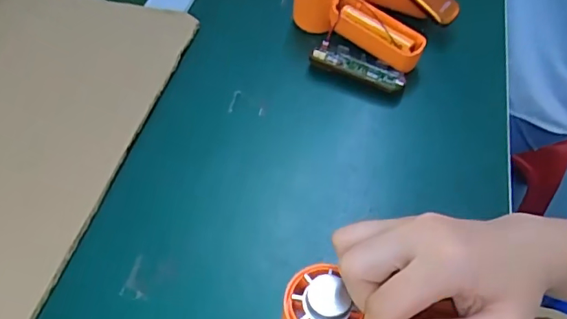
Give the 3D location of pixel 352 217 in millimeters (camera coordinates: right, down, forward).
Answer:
(47, 39, 334)

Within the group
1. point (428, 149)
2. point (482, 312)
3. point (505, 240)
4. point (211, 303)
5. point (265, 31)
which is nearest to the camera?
point (482, 312)

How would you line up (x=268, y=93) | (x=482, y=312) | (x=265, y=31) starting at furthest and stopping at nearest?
(x=265, y=31)
(x=268, y=93)
(x=482, y=312)

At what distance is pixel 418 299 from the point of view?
22.1cm

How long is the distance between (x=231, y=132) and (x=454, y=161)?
173 millimetres

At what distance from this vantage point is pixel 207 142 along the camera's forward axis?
38.5cm

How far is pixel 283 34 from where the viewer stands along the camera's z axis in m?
0.455

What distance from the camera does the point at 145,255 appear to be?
31.8 centimetres

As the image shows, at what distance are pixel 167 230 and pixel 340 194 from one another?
0.118 m

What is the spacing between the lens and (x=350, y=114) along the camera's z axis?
39.0cm

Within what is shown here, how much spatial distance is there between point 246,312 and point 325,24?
0.262 m

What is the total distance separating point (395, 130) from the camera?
0.381m

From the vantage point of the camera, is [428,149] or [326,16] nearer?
[428,149]

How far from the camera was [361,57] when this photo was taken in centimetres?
41.9

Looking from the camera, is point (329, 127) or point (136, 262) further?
point (329, 127)

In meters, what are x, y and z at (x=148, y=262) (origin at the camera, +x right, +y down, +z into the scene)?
(-0.083, 0.064, 0.315)

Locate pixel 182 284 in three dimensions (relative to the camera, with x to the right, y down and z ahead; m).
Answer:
(-0.061, 0.077, 0.307)

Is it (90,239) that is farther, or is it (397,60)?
(397,60)

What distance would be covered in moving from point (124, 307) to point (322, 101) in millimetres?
211

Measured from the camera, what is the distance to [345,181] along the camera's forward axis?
35.0 centimetres

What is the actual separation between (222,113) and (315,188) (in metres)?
0.105

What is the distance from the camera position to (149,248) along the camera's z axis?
12.66 inches

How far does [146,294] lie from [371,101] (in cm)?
22.1
